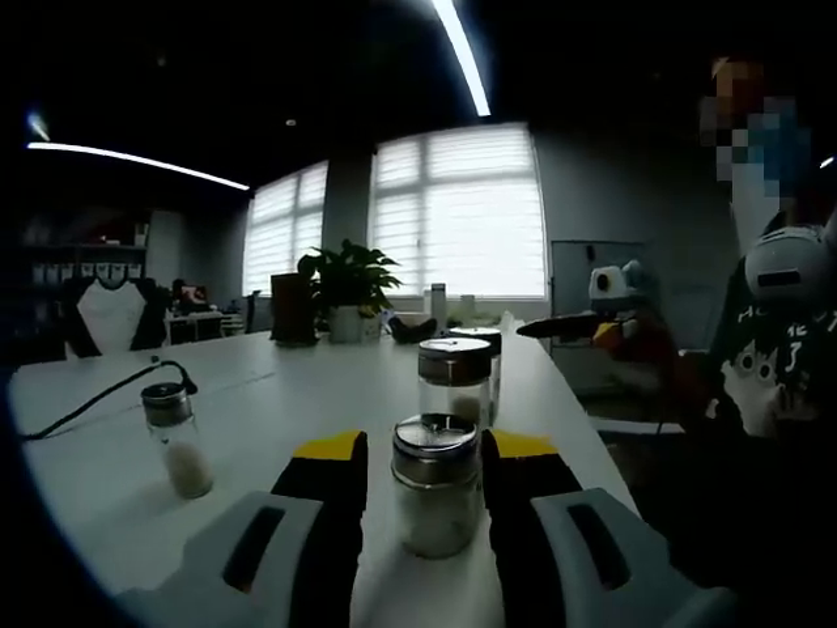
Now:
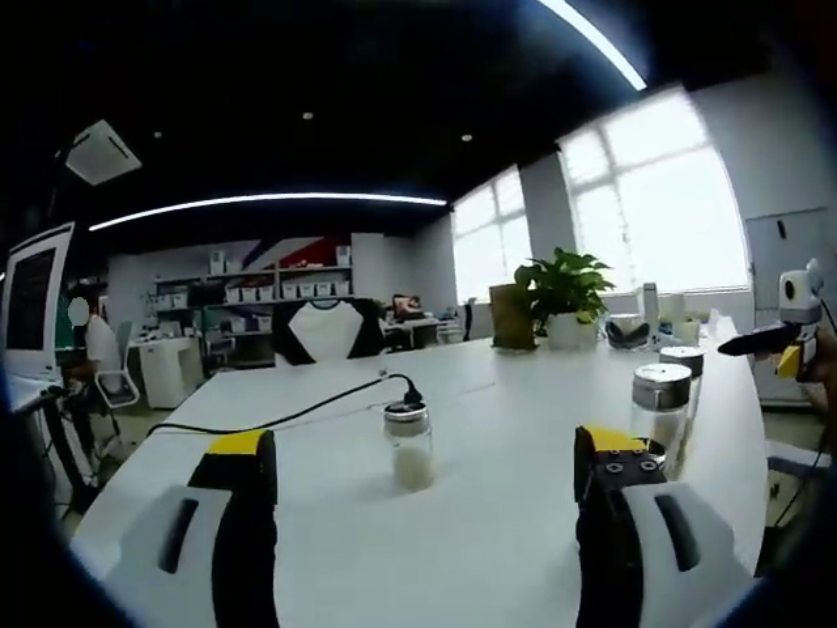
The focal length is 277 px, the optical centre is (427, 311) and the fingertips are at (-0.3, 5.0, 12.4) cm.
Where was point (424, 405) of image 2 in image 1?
[195, 394]
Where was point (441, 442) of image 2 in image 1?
[216, 437]
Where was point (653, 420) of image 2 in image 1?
[448, 395]
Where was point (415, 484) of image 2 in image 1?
[192, 489]
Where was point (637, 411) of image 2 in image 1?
[426, 386]
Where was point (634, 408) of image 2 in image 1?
[423, 384]
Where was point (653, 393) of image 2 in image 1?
[444, 364]
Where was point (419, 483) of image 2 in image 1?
[196, 487]
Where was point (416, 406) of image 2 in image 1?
[177, 390]
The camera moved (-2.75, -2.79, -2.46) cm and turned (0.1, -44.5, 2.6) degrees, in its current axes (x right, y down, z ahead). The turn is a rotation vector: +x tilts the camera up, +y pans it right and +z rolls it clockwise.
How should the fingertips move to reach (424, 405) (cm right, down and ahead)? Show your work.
Same point in image 1: (195, 394)
Lens distortion: too large to triangulate
Estimated depth ≈ 26.1 cm
Right of the camera ≈ -0.3 cm
Down from the camera ≈ 9.2 cm
From the fingertips = (right, down, depth) − fingertips = (-0.3, 9.2, 26.1) − (-0.3, 5.0, 12.4) = (0.0, 4.2, 13.7) cm
Would the fingertips close on that exact spot? no
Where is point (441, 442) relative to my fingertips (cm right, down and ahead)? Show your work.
Same point in image 1: (216, 437)
Lens distortion: too large to triangulate
Estimated depth ≈ 34.7 cm
Right of the camera ≈ 1.9 cm
Down from the camera ≈ 17.9 cm
From the fingertips = (right, down, depth) − fingertips = (1.9, 17.9, 34.7) − (-0.3, 5.0, 12.4) = (2.2, 12.9, 22.3) cm
Would the fingertips close on that exact spot? no
